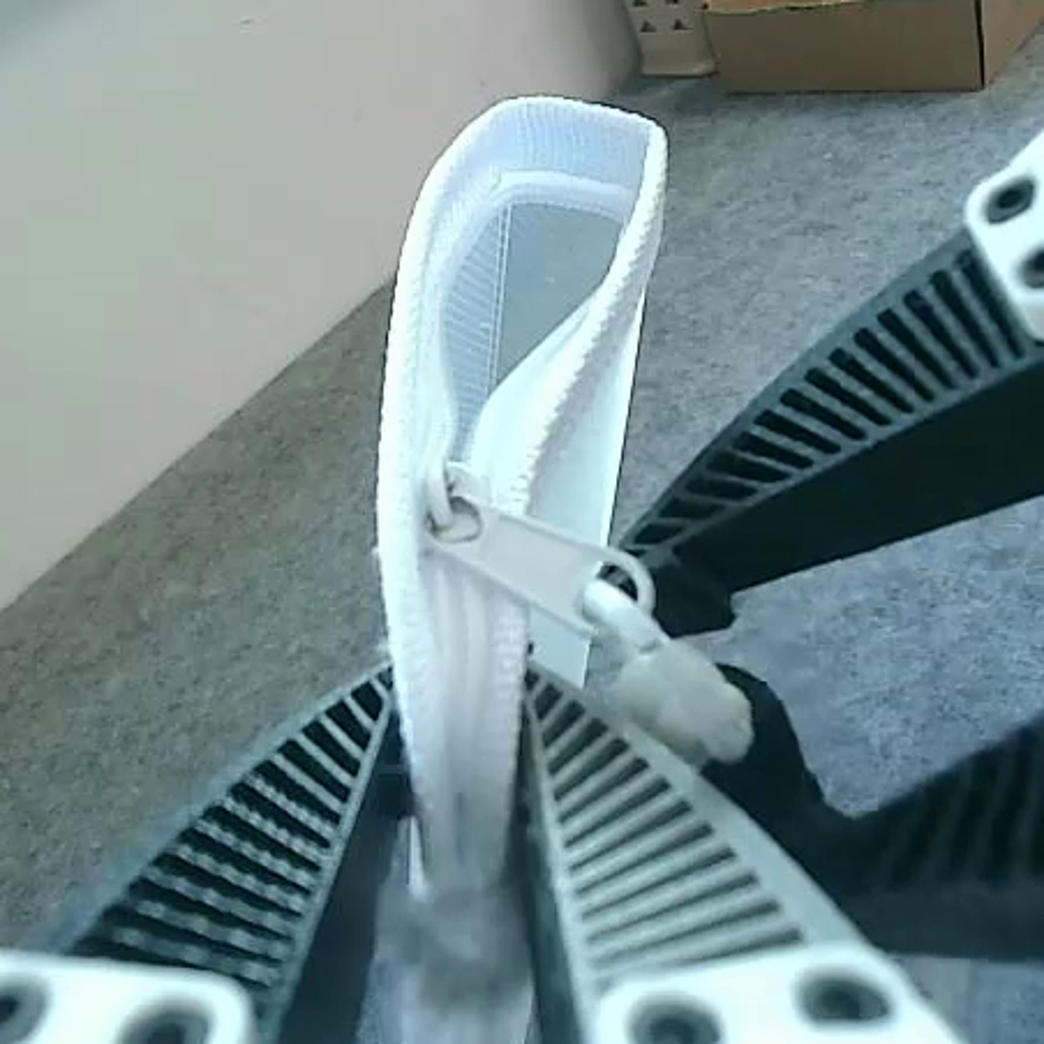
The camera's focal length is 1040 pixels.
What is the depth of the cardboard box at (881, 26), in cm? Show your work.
Actual size ≈ 19.6 cm
Endpoints: (707, 26), (1035, 26)
Size in the image = 1035 − 707 = 328 px
Distance from the camera = focal length × actual size ÷ size in the image = 1040 × 19.6 ÷ 328 = 62.1 cm
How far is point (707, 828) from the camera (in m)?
0.095
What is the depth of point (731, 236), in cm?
55.5
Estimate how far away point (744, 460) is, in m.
0.136
